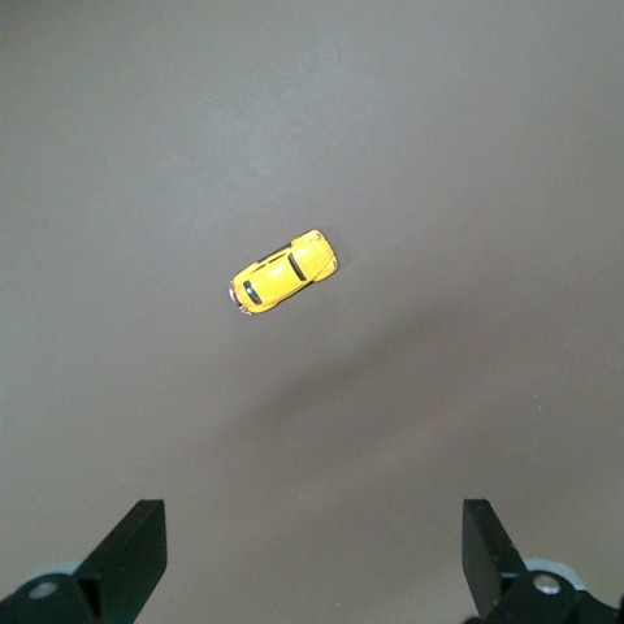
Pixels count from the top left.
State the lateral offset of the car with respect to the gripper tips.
2.4 in left to line up with the car.

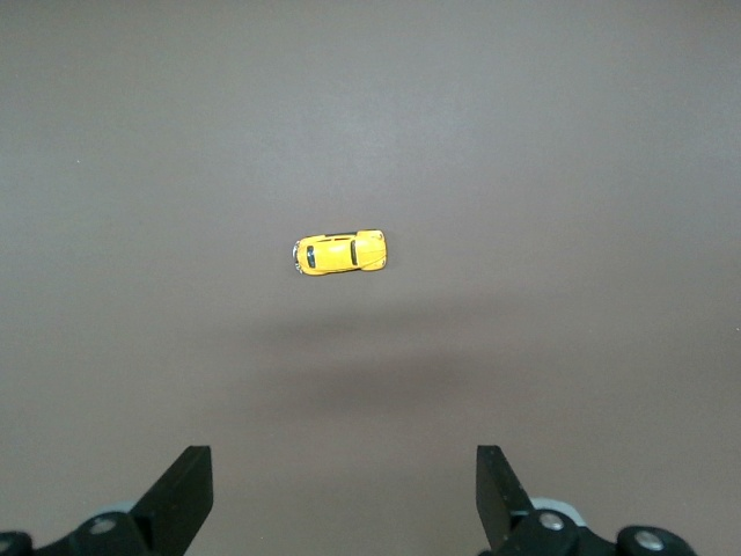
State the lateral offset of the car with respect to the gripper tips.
1.6 in left to line up with the car.

